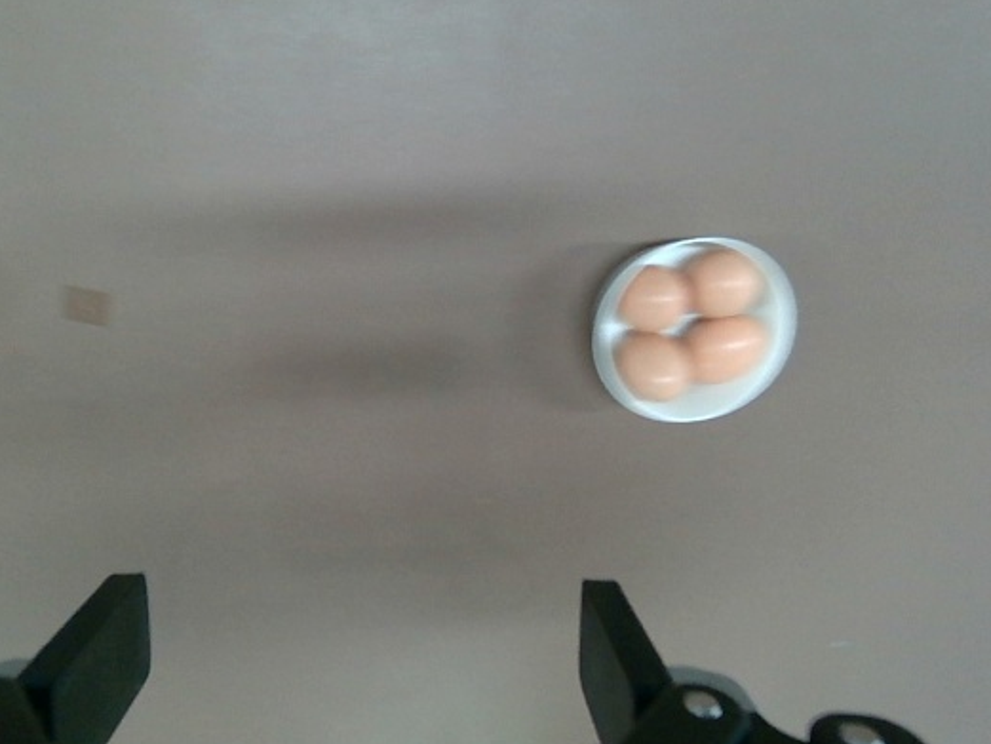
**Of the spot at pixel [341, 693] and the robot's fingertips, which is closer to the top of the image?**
the robot's fingertips

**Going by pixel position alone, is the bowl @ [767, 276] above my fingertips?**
yes

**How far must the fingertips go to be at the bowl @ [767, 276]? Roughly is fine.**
38cm

